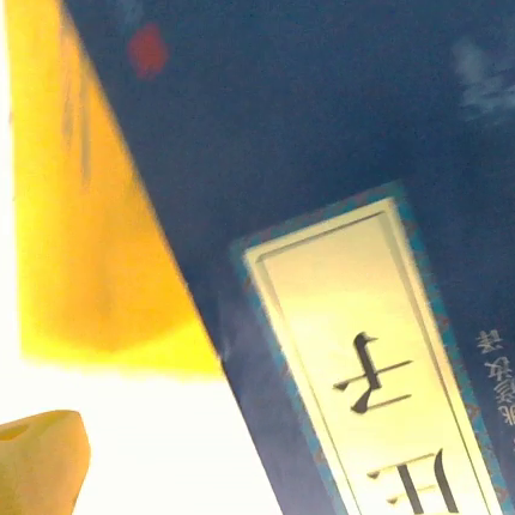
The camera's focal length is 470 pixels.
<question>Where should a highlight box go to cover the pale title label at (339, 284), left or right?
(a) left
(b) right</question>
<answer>(b)</answer>
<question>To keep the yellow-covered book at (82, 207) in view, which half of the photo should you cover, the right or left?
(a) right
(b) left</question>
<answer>(a)</answer>
